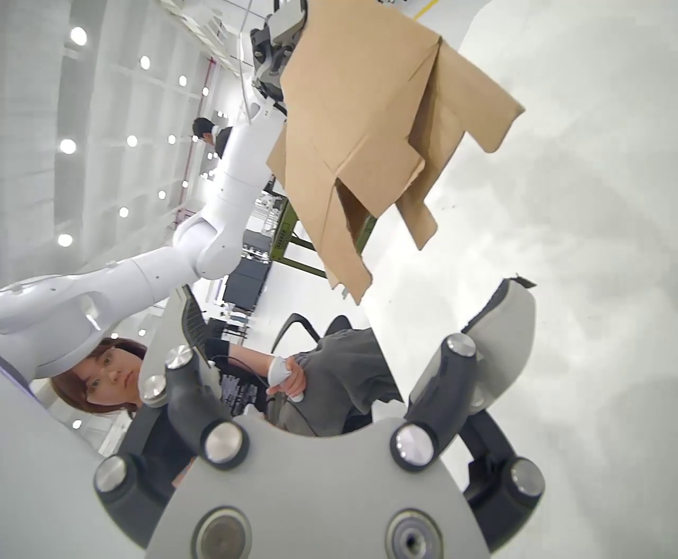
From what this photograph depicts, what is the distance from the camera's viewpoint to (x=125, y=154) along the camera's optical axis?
13.536 feet

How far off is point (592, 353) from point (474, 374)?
0.19 metres

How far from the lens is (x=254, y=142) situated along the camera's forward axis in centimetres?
38.0

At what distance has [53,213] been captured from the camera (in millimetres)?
3247

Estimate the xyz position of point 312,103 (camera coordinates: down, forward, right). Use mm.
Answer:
(-103, 159, -12)

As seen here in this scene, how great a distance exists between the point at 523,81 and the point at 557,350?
0.32 metres

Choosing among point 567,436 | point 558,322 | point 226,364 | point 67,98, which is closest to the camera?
point 567,436

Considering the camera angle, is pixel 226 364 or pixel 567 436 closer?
pixel 567 436

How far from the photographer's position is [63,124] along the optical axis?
9.802 ft

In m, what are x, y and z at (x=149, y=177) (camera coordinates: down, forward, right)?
(-1.725, 4.833, -3.582)

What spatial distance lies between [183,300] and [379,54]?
14.9cm

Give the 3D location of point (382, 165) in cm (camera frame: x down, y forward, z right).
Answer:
(-5.0, 12.6, 2.6)

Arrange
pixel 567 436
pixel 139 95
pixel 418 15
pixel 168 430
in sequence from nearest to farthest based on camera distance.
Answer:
pixel 168 430, pixel 567 436, pixel 418 15, pixel 139 95

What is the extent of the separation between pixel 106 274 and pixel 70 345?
0.363 ft

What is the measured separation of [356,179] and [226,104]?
7.04 metres

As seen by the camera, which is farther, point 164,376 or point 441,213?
point 441,213

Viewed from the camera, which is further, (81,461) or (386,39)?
(81,461)

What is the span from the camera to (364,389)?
553 millimetres

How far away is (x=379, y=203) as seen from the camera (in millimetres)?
128

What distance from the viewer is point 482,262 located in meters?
0.29

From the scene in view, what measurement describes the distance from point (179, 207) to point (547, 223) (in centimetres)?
697.0

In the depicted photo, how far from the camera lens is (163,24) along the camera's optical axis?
390.0 centimetres

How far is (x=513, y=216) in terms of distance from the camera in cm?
26.8
